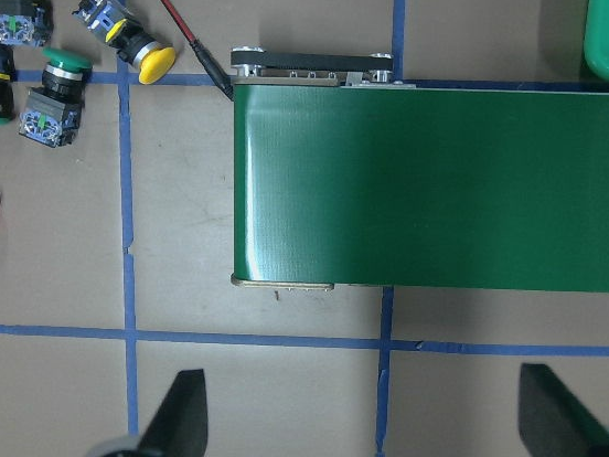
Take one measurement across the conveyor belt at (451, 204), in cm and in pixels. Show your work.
Actual span ≈ 14.6 cm
Opposite edges: (449, 286), (454, 90)
Span in the image = √((454 - 449)² + (286 - 90)²) = 196 px
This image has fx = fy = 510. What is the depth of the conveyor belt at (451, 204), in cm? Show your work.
Distance = focal length × actual span / span in the image = 510 × 14.6 / 196 = 38.0 cm
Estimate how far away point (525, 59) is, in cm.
43.1
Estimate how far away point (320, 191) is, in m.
0.381
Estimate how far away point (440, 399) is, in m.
0.483
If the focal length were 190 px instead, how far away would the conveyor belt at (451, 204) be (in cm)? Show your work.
Distance = focal length × actual span / span in the image = 190 × 14.6 / 196 = 14.2 cm
